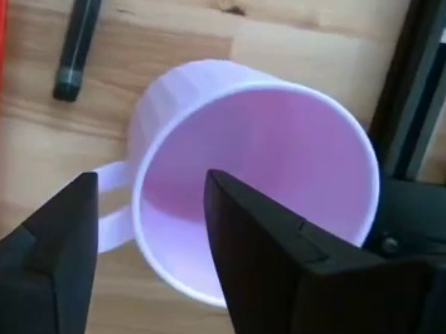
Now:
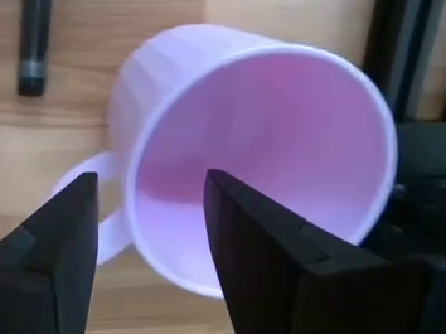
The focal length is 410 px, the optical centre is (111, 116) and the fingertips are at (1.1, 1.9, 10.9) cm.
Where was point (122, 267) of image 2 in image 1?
[131, 276]
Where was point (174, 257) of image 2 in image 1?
[178, 266]
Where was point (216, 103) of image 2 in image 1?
[224, 127]
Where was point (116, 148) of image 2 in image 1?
[130, 158]
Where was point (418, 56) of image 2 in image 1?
[424, 122]
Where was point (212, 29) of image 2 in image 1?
[234, 65]
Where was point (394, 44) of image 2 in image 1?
[401, 110]
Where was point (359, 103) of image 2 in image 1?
[352, 149]
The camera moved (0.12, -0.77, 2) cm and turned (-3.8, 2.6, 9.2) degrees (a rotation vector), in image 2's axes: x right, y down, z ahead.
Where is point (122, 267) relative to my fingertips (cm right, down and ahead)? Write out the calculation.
In image 1: (131, 276)
Lens distortion: small
Corrected for the turn = (131, 276) rotated by (3.8, -2.6, -9.2) degrees = (135, 242)
Disparity in y = 242 − 267 = -25 px
Pixels from centre = 242 − 116 = 126 px
Depth = (focal length × move down − pixels from centre × move ahead) / disparity = (410 × (-0.77) − 126 × 2) / (-25) = (-315.7 − 252) / (-25) = -567.7 / (-25) = 22.7 cm
Right of the camera = (x − centre x) × depth / focal length = (122 − 111) × 22.7 / 410 = 0.6 cm
Down from the camera = (y − centre y) × depth / focal length = (267 − 116) × 22.7 / 410 = 8.4 cm
From the fingertips = (right, down, depth) − fingertips = (0.6, 8.4, 22.7) − (1.1, 1.9, 10.9) = (-0.5, 6.5, 11.8) cm
Is that point where the fingertips would close? no
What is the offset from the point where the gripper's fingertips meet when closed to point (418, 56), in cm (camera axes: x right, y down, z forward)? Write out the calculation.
In image 1: (424, 122)
Lens distortion: small
Corrected for the turn = (424, 122) rotated by (3.8, -2.6, -9.2) degrees = (392, 48)
Disparity in x = 392 − 418 = -26 px
Pixels from centre = 392 − 111 = 281 px
Depth = (focal length × move right − pixels from centre × move ahead) / disparity = (410 × 0.12 − 281 × 2) / (-26) = (49.2 − 562) / (-26) = -512.8 / (-26) = 19.7 cm
Right of the camera ≈ 14.9 cm
Down from the camera ≈ -3.0 cm
From the fingertips = (right, down, depth) − fingertips = (14.9, -3.0, 19.7) − (1.1, 1.9, 10.9) = (13.8, -4.9, 8.8) cm
Is that point where the fingertips would close? no
